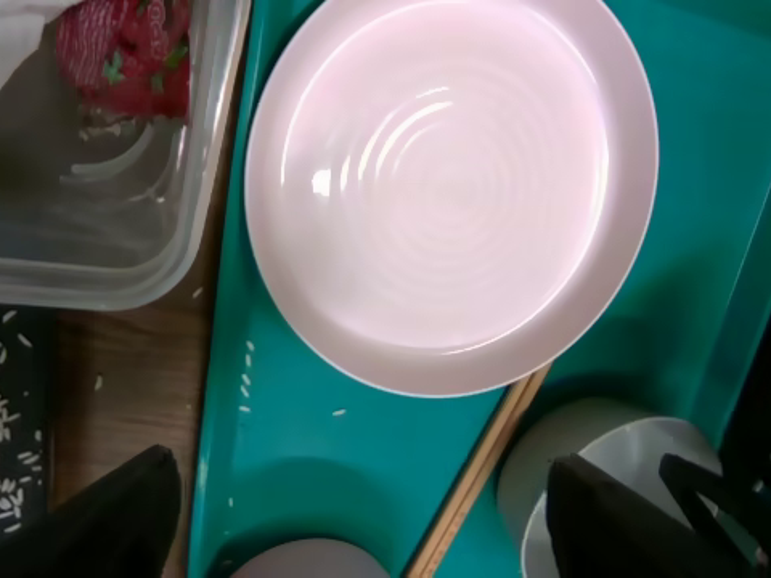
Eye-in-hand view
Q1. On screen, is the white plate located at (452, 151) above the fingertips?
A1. yes

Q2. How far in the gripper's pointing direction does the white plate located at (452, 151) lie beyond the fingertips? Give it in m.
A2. 0.162

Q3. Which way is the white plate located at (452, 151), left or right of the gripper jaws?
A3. right

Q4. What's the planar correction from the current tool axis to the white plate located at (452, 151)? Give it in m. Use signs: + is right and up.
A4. (0.037, 0.026)

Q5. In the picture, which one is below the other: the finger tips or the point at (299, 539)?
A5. the point at (299, 539)

